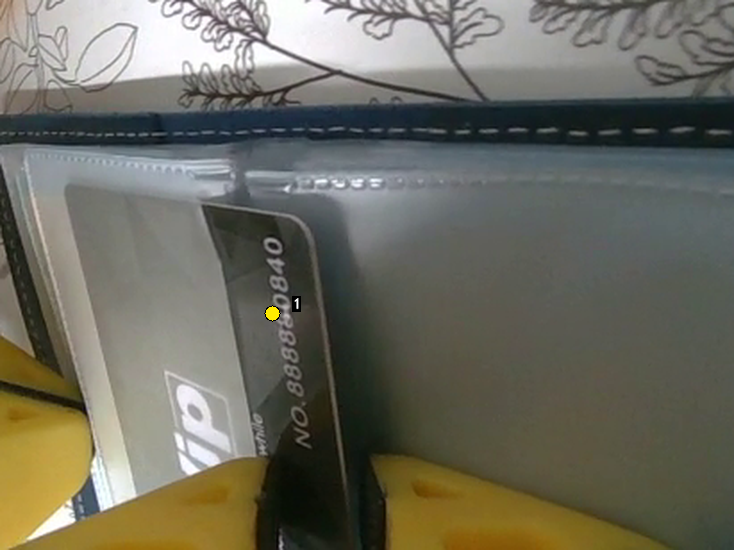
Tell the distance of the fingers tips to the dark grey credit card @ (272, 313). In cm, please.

2.6 cm.

